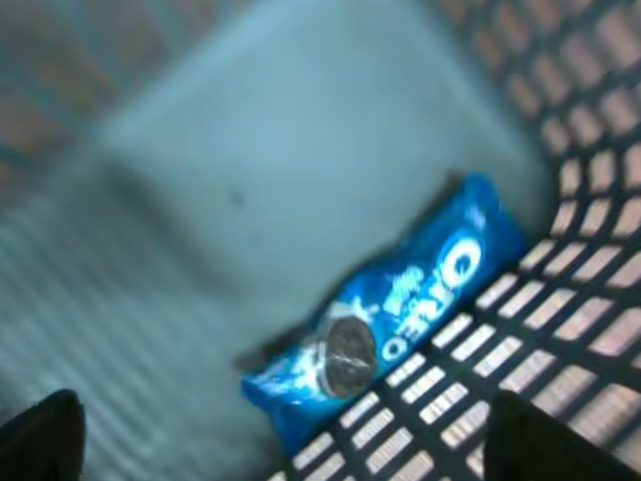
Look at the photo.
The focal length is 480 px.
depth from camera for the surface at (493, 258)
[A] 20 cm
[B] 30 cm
B
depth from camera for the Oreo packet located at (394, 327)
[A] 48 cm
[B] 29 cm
B
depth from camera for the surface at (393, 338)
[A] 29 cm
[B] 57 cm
A
